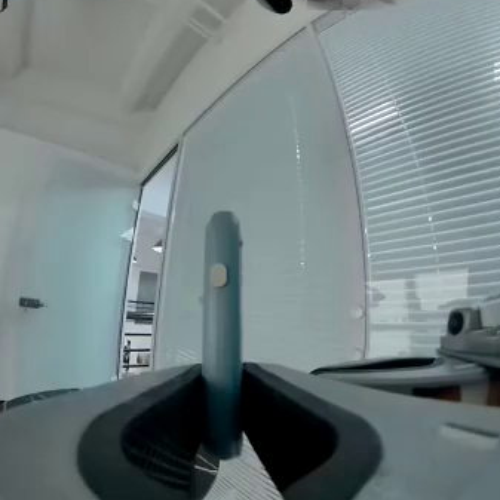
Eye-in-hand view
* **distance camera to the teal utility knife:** 0.09 meters
